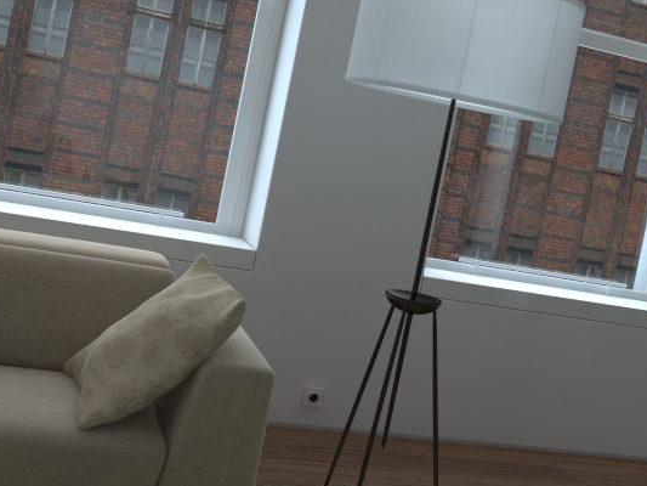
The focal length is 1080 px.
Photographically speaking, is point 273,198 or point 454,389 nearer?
point 273,198

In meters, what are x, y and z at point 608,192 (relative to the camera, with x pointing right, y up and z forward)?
(1.33, 0.23, 4.91)

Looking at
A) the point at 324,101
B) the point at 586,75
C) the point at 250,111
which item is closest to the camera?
the point at 324,101

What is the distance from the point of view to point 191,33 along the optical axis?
14.2 ft

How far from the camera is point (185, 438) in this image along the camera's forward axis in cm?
272

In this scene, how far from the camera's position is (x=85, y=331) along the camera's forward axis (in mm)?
3160

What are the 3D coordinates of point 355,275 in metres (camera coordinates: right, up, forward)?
(0.13, -0.13, 4.32)

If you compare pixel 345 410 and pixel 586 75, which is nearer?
pixel 345 410

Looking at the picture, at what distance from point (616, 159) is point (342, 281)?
1.51 metres

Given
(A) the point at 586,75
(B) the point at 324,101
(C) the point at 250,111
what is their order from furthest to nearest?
(A) the point at 586,75
(C) the point at 250,111
(B) the point at 324,101

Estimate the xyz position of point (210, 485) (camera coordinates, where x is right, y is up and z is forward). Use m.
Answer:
(-0.28, -0.60, 2.75)

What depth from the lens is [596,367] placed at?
4.66m

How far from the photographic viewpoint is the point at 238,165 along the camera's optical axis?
4459 mm

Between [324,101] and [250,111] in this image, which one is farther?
[250,111]

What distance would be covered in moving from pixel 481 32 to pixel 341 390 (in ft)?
6.13

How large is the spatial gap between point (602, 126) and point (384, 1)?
2064mm

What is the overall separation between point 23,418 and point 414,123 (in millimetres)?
2110

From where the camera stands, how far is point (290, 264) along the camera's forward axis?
4.24 meters

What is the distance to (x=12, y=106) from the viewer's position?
422 cm

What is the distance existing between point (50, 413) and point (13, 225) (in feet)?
4.53

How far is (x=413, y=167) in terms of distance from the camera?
4302 mm

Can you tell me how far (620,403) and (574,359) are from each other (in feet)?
1.07

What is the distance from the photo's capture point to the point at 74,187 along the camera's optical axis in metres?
4.33
